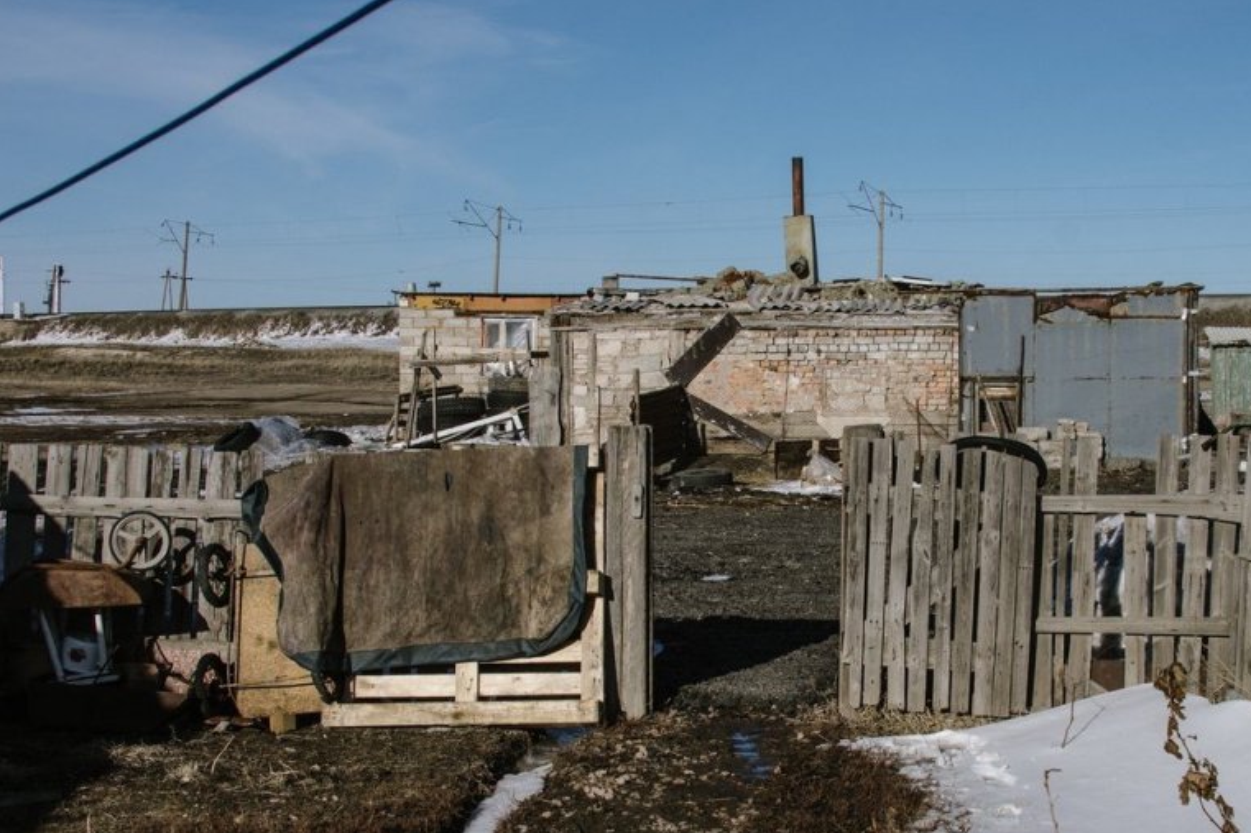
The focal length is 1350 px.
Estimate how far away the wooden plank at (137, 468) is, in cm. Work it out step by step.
Endpoints: (137, 445), (137, 498)
Real size ~ 31.3 cm
Apparent size = 498 - 445 = 53 px
Depth = focal length * real size / apparent size = 1350 * 31.3 / 53 = 797.3 cm
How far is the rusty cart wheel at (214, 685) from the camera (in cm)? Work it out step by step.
Endpoints: (205, 653), (215, 717)
Real size ~ 37.0 cm
Apparent size = sqrt((215 - 205)**2 + (717 - 653)**2) = 65 px
Depth = focal length * real size / apparent size = 1350 * 37.0 / 65 = 768.5 cm
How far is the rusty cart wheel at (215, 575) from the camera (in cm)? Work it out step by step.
Endpoints: (217, 542), (213, 608)
Real size ~ 38.5 cm
Apparent size = sqrt((217 - 213)**2 + (608 - 542)**2) = 66 px
Depth = focal length * real size / apparent size = 1350 * 38.5 / 66 = 787.5 cm
